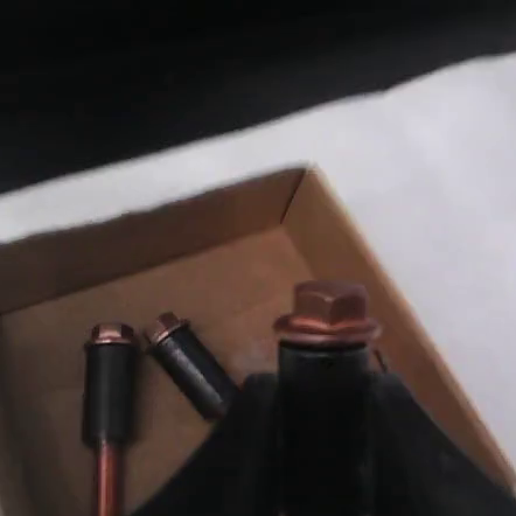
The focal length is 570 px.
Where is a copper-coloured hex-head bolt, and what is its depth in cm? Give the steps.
Position in the image: (329, 315)
Opposite edges: (326, 346), (329, 282)
Span in pixels = sqrt((329 - 326)^2 + (346 - 282)^2) = 64 px
Real span ≈ 1.2 cm
Depth = focal length * real span / span in pixels = 570 * 1.2 / 64 = 10.7 cm
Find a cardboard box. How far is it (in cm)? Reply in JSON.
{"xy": [217, 257], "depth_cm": 26.0}
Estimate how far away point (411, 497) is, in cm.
7.4
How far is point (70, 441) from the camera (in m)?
0.211
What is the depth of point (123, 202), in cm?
26.4
